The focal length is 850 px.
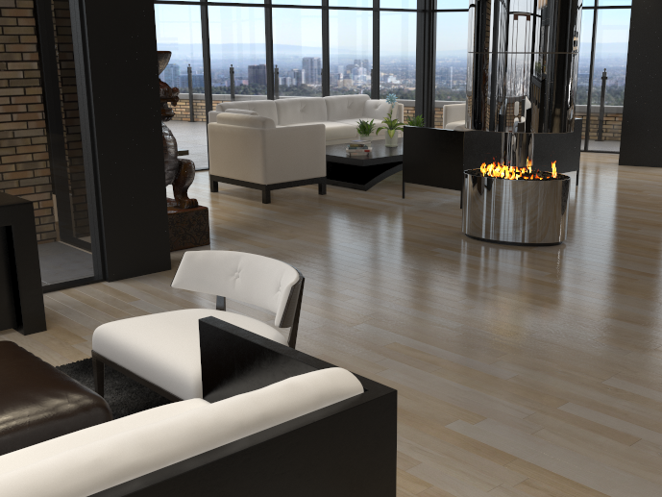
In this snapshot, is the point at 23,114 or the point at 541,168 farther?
the point at 541,168

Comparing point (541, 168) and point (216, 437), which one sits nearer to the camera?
point (216, 437)

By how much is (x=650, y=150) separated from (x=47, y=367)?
376 inches

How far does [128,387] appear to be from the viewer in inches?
156

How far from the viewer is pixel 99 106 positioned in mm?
5564

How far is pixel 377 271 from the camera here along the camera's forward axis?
19.7 ft

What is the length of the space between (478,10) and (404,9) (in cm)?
647

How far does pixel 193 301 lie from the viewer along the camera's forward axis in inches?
211

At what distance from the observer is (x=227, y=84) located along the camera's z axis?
1101 cm

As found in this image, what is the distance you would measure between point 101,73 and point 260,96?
19.5 ft

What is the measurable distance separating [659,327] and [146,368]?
117 inches

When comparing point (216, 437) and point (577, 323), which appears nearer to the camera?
point (216, 437)

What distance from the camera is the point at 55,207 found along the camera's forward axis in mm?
5582

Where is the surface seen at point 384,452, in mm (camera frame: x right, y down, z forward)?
(132, 500, 2059)

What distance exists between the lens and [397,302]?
528cm

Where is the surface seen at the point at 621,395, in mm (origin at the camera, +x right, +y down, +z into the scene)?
(1333, 675, 3832)

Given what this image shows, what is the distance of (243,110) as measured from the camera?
1035cm

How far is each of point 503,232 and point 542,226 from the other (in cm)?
30

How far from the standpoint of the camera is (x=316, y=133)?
8.89 metres

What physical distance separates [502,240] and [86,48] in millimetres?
3398

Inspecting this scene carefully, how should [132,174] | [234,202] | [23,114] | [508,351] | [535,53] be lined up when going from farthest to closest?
[234,202] → [535,53] → [132,174] → [23,114] → [508,351]

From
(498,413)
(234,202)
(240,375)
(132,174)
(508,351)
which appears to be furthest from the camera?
(234,202)

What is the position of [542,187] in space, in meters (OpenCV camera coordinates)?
(1.64, -0.47, 6.56)
